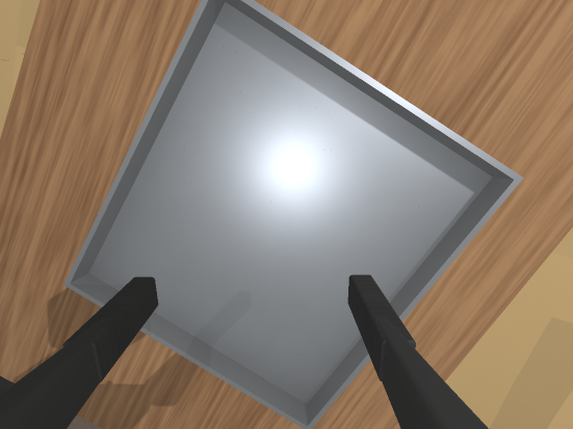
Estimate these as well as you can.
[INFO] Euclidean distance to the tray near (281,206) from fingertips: 100 millimeters
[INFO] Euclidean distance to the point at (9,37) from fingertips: 263 millimeters
